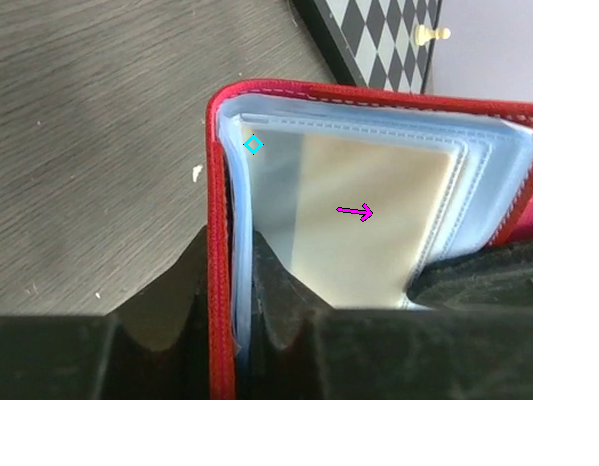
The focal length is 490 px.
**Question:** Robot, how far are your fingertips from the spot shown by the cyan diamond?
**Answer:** It's 1.4 inches.

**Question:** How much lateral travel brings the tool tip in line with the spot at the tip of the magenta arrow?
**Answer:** Roughly 1.6 inches to the right for the spot at the tip of the magenta arrow.

